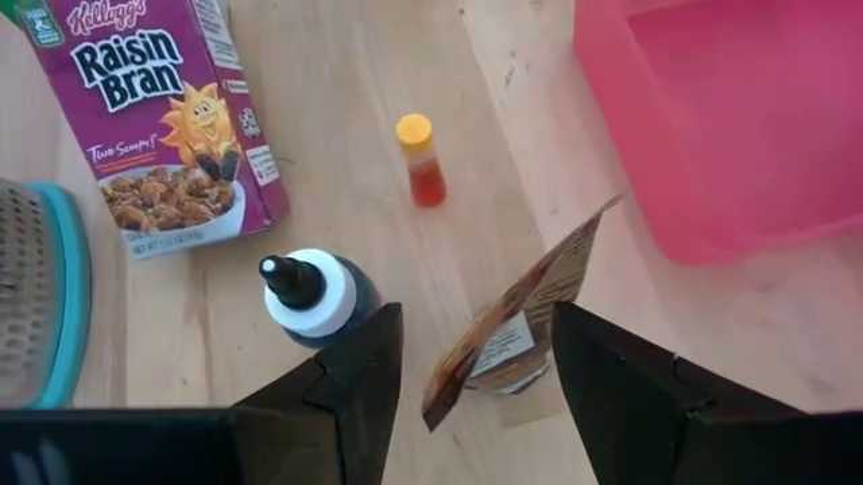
how much to nudge the hand left or right for the pink tray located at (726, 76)
In inches, please.
right: 6
Does the hand have to go higher or lower in its camera image to point at the small red bottle?
up
How much more must the gripper move forward for its fingers to be level with the pink tray? In inches, please. Digits only.
7
right shift needed to reach the small red bottle?
No
